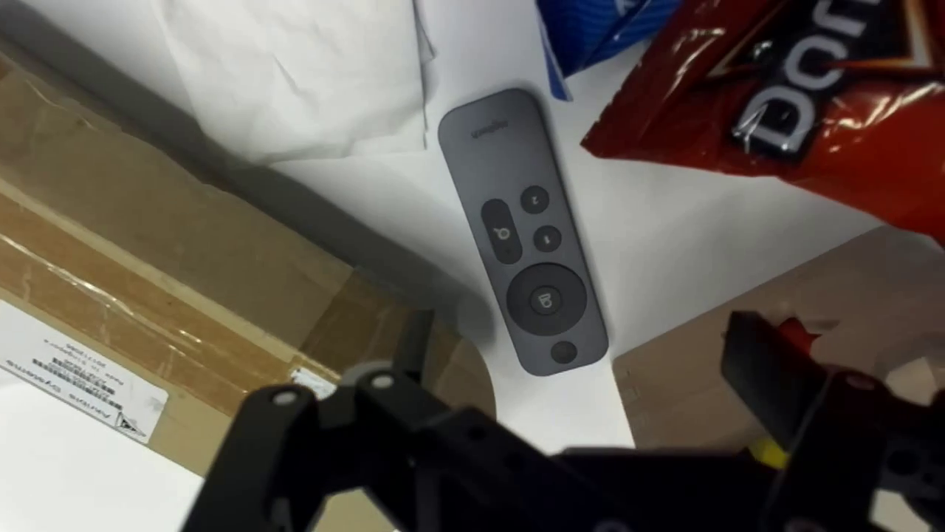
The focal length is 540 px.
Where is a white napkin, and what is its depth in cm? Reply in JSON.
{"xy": [303, 74], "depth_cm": 23.2}
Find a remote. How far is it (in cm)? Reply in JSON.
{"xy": [520, 170], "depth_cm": 24.2}
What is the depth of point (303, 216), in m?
0.264
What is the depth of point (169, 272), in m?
0.191
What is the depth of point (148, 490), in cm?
33.1
